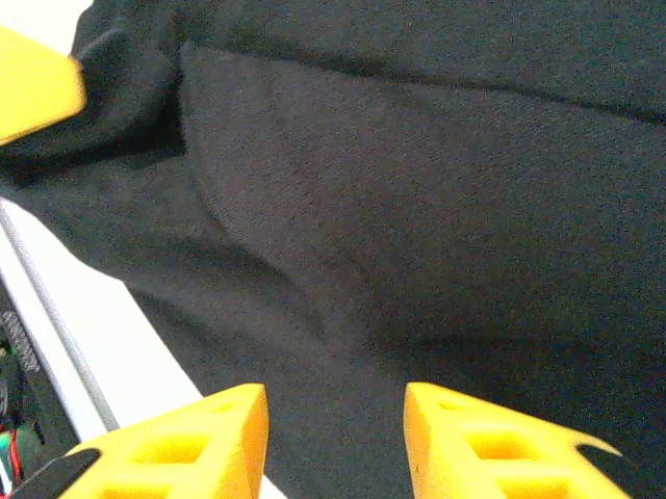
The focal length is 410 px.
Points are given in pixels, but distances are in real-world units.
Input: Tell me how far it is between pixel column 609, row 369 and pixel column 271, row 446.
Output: Pixel column 271, row 446 lies at a distance from pixel column 609, row 369 of about 4.3 in.
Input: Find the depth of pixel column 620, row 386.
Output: From the lens, pixel column 620, row 386 is about 3.6 in away.
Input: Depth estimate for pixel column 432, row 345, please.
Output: From the lens, pixel column 432, row 345 is about 4.5 in away.
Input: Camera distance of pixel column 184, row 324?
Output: Seen from the camera, pixel column 184, row 324 lies at a depth of 6.6 in.
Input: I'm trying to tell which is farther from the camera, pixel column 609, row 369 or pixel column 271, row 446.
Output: Of pixel column 609, row 369 and pixel column 271, row 446, the more remote from the camera is pixel column 271, row 446.
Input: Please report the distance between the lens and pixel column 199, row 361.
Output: Seen from the camera, pixel column 199, row 361 lies at a depth of 6.5 in.
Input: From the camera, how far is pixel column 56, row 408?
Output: Relative to the camera, pixel column 56, row 408 sits at a depth of 9.7 in.
